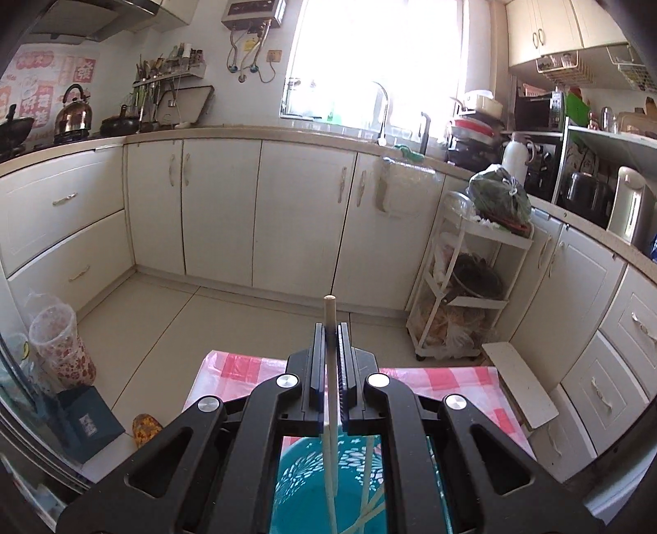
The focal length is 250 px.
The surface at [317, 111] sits 131.8 centimetres from the camera.
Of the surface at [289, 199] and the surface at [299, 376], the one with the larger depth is the surface at [289, 199].
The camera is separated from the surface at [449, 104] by 122.6 centimetres.
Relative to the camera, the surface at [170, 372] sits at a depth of 73.6 centimetres.
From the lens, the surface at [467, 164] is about 115.0 centimetres away.
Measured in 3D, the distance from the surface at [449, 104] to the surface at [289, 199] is 122.4 centimetres.
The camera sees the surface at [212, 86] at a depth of 116.7 centimetres.
